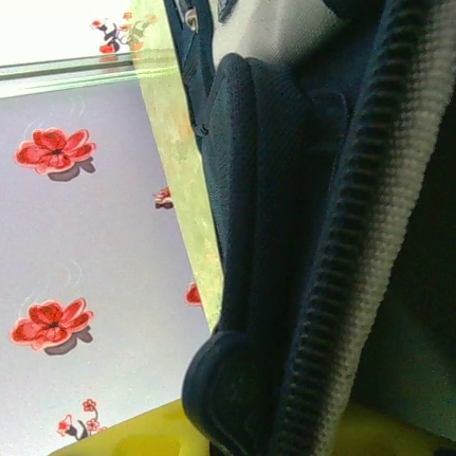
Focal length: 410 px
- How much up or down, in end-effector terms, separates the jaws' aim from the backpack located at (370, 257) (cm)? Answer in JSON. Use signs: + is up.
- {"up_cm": 4.8}
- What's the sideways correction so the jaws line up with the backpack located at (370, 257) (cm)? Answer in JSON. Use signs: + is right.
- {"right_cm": 1.5}
